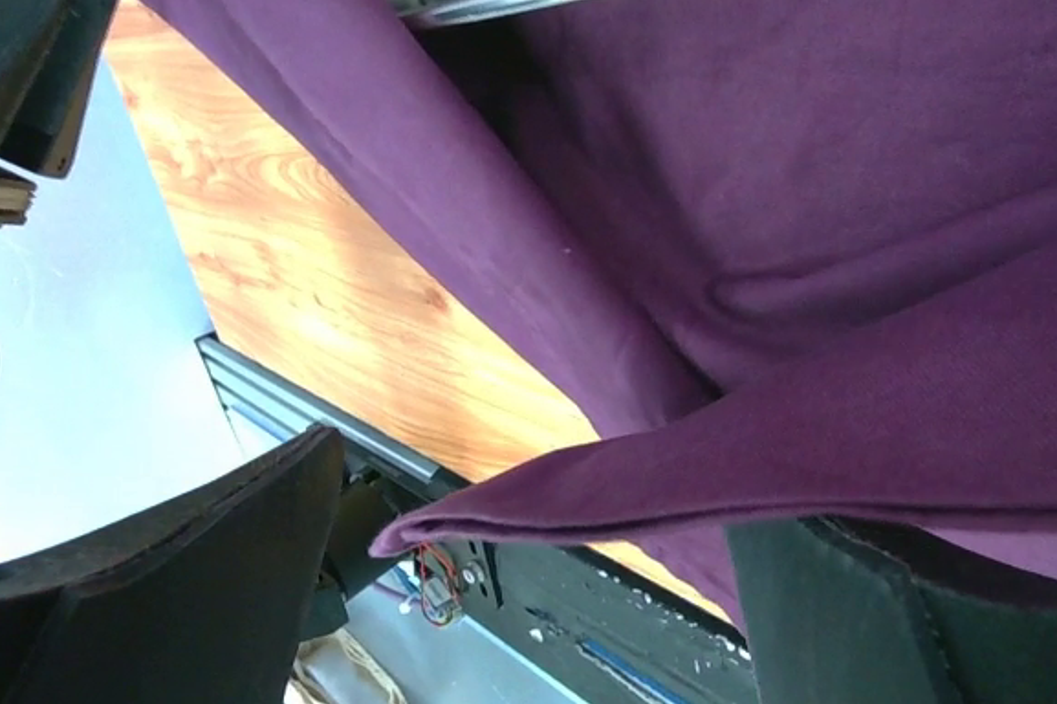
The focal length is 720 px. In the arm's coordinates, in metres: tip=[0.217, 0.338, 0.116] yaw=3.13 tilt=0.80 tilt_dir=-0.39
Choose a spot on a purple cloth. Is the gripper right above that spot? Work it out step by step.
Purple cloth: pixel (801, 202)
Spot straight below the gripper: (764, 286)
Error right in the image ≈ 0.005 m
Error up in the image ≈ 0.027 m
Image right, in the arm's axes = (cos(yaw), sin(yaw)) = (cos(3.13), sin(3.13)) = (-1.000, 0.012)
Image up, in the arm's axes = (-sin(yaw), cos(yaw)) = (-0.012, -1.000)
Move = error right × image right + error up × image up = 0.005 × (-1.000, 0.012) + 0.027 × (-0.012, -1.000) = (-0.005, -0.027) m
New position = tip + move = (0.217, 0.338) + (-0.005, -0.027) = (0.212, 0.311) m
Distance to move = √((-0.005)² + (-0.027)²) = 0.027 m
Lined up (within 0.02 m)? 0.027 ≥ 0.02, so no
